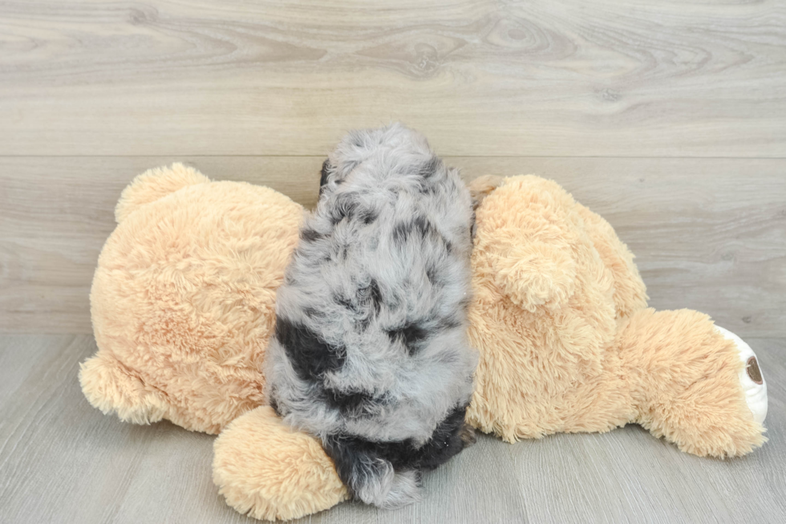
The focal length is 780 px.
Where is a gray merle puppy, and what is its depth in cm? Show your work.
Pixel: (378, 317)
Opposite edges: (372, 503), (388, 127)
Size in pixels = √((388 - 372)² + (503 - 127)²) = 376 px
True size ≈ 29.9 cm
Distance = focal length · true size / size in pixels = 780 · 29.9 / 376 = 62.0 cm
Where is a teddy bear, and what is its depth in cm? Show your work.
Pixel: (518, 333)
Opposite edges: (95, 314), (754, 357)
Size in pixels = √((754 - 95)² + (357 - 314)²) = 660 px
True size ≈ 58.0 cm
Distance = focal length · true size / size in pixels = 780 · 58.0 / 660 = 68.5 cm
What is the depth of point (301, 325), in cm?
61.9
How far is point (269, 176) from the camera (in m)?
0.80
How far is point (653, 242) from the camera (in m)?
0.83
